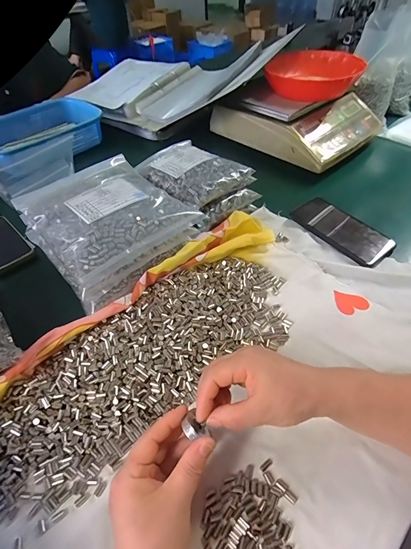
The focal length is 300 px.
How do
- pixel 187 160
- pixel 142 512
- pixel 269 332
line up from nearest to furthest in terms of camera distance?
pixel 142 512, pixel 269 332, pixel 187 160

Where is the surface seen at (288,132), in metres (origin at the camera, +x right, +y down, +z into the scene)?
(0.171, -0.290, 0.622)

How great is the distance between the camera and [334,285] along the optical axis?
1.444 feet

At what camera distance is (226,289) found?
1.421 feet

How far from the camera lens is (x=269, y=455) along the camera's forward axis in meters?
0.301

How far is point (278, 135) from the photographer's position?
0.638m

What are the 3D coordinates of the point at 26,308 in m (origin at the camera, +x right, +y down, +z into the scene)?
(-0.284, 0.054, 0.481)

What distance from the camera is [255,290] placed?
1.439ft

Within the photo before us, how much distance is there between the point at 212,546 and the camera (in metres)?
0.257

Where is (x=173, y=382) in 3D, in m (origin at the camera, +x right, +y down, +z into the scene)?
(-0.037, 0.124, 0.348)

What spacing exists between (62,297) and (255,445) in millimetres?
380

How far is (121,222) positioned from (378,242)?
0.395 meters

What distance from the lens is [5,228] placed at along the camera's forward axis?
55.6cm

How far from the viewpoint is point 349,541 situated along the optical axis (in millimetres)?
256

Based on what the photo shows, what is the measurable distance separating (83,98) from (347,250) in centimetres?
78.2

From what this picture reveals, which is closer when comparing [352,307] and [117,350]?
[117,350]

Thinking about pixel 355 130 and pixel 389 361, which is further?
pixel 355 130

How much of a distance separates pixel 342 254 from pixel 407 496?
1.030 feet

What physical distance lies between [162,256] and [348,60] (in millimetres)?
633

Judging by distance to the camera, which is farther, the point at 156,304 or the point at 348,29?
the point at 348,29

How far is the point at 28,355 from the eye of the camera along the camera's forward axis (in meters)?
0.337

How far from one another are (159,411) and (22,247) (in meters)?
0.377

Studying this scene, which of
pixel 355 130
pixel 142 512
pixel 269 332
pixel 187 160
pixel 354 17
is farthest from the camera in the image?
pixel 354 17
